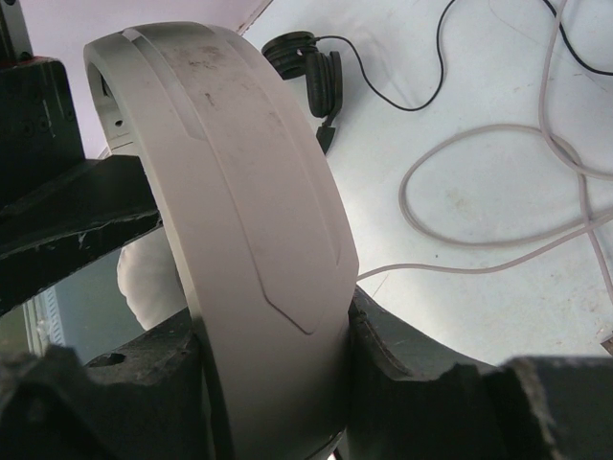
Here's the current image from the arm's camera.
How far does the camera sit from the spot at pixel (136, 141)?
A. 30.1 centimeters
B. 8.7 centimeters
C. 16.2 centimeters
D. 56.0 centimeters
B. 8.7 centimeters
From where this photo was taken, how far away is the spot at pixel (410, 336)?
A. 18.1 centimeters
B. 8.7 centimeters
B. 8.7 centimeters
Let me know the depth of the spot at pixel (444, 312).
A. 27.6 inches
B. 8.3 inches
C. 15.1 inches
C. 15.1 inches
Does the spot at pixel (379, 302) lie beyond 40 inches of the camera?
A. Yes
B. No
B. No
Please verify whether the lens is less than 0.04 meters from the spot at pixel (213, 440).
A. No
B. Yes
A. No
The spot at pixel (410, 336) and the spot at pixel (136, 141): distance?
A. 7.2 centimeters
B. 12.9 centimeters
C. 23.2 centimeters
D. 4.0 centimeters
A. 7.2 centimeters
